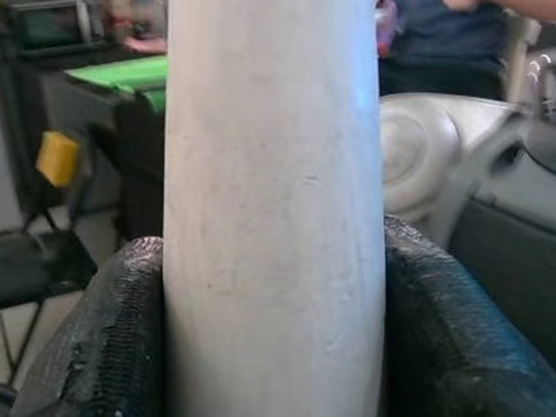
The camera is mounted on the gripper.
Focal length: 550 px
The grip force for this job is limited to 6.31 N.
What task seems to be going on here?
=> Holding or moving a white cylinder
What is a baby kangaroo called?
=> A joey
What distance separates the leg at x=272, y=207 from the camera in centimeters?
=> About 6.8cm.
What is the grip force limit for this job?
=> The grip force limit is 6.31 N.
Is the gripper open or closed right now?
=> Closed around an object
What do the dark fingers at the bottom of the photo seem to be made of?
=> They seem to be made of a textured rubber or soft plastic.
